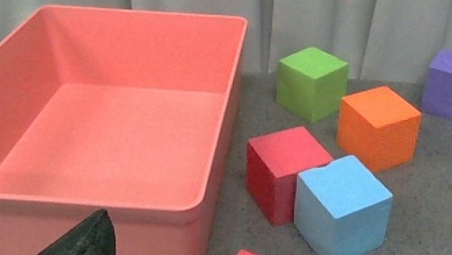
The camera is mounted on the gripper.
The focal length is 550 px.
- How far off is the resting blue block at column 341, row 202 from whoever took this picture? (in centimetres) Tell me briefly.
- The depth is 43.1 cm.
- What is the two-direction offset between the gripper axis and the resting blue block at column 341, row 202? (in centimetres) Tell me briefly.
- Shift 3.2 cm to the right and 19.6 cm down.
